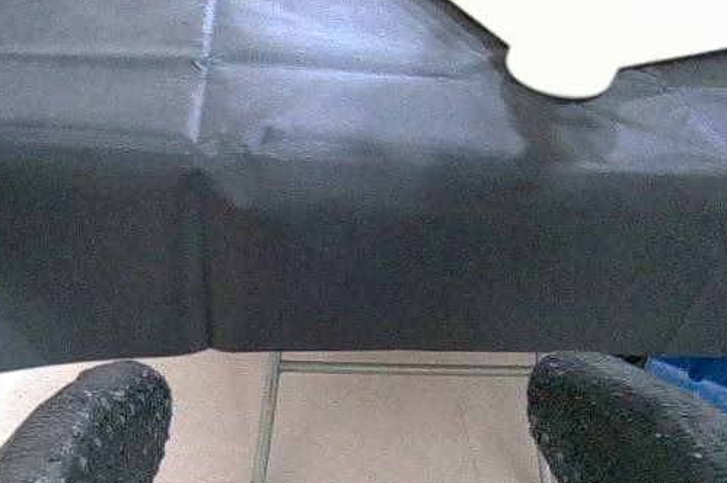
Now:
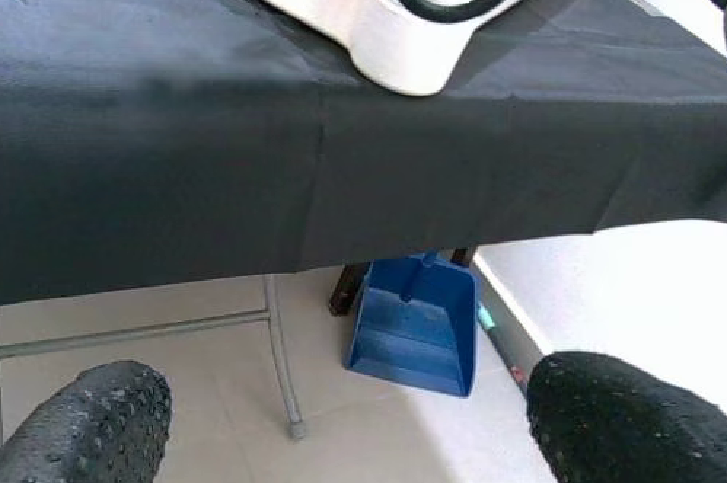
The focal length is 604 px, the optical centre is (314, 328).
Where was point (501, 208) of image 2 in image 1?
out of view
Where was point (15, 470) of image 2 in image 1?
on the gripper
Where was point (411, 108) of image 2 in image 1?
out of view
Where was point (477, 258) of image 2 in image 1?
out of view
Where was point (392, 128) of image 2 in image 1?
out of view
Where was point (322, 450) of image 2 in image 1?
out of view
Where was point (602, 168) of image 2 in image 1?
out of view
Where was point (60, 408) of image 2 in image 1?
on the gripper
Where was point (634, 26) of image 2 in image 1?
out of view
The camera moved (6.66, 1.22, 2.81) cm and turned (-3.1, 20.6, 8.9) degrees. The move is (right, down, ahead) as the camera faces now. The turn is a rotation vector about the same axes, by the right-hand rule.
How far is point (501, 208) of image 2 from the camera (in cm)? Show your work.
Same point in image 1: out of view, so can't triangulate
Depth ~ 41.0 cm
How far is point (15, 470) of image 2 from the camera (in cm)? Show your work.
Same point in image 1: it moves with the camera, so can't triangulate
Depth ~ 6.5 cm
